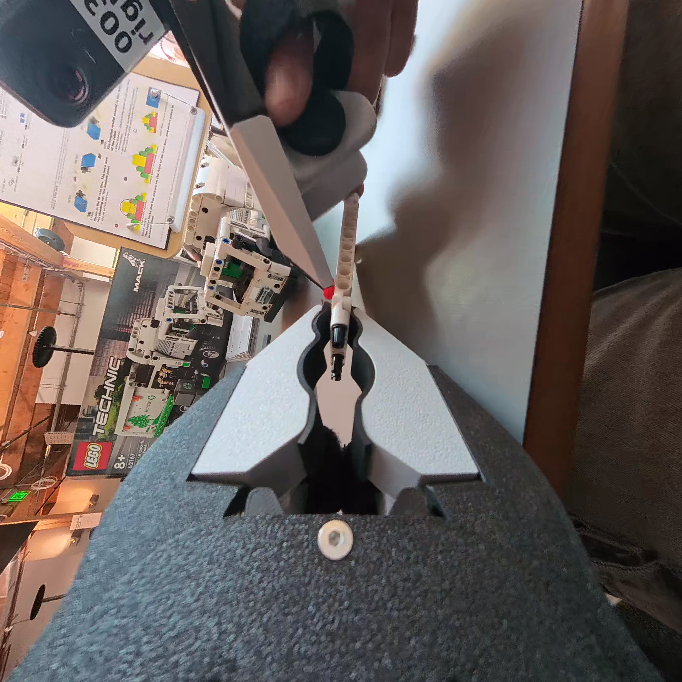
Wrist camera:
The z-distance from the camera to the spot at pixel (620, 287) is 24.2 cm.
The z-distance from the camera to the spot at pixel (165, 393) is 47.7 cm.
The z-distance from the camera to the spot at pixel (101, 544) is 5.2 cm.
The z-distance from the camera to the spot at pixel (399, 154) is 16.1 cm.
The z-distance from the camera to the spot at pixel (10, 232) is 362.7 cm.
The z-distance from the camera to the spot at pixel (660, 351) is 17.2 cm.
In this image, the depth of the spot at pixel (312, 137) is roughly 11.2 cm.
